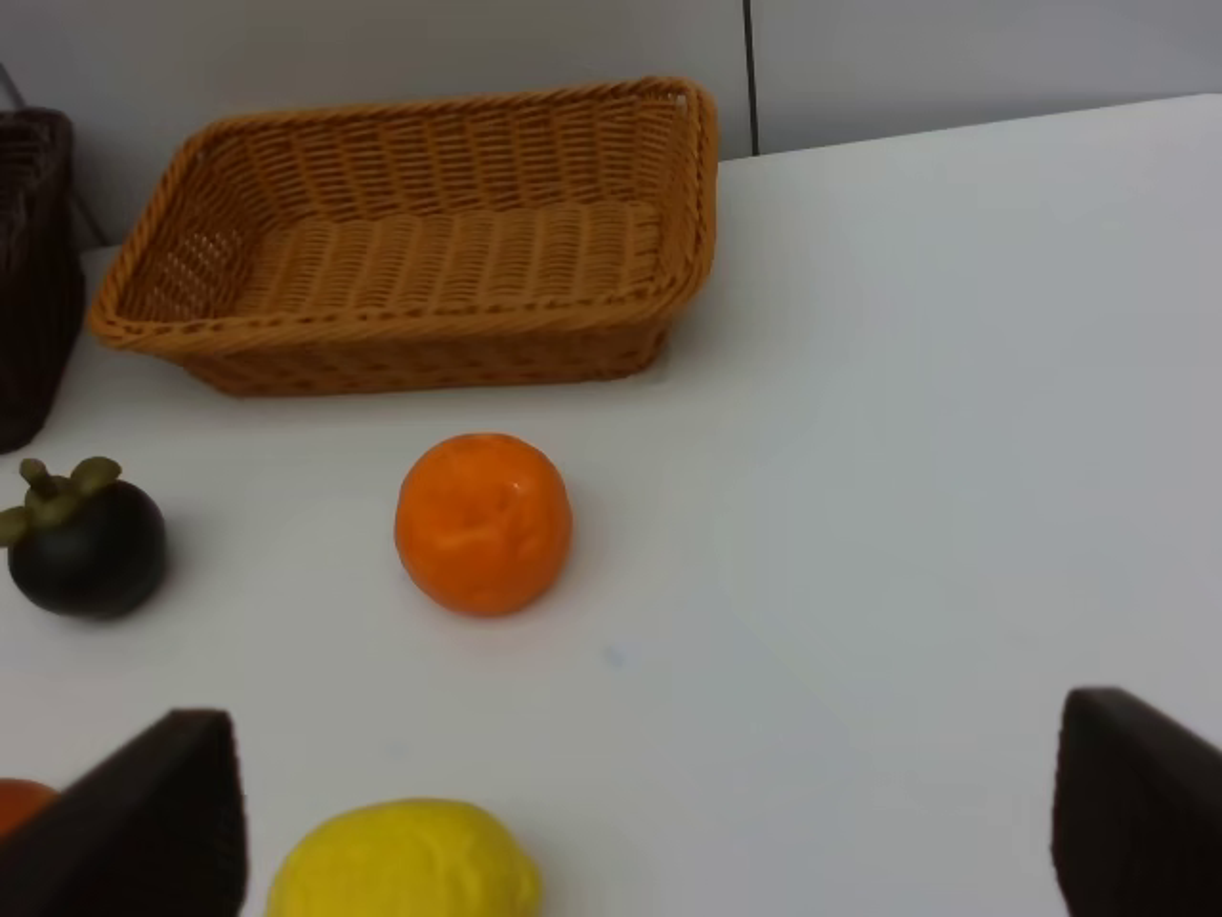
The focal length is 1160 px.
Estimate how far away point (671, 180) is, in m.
0.620
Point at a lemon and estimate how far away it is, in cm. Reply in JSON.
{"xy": [401, 860], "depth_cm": 34.5}
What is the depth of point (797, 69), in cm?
65.5
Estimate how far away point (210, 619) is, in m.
0.489
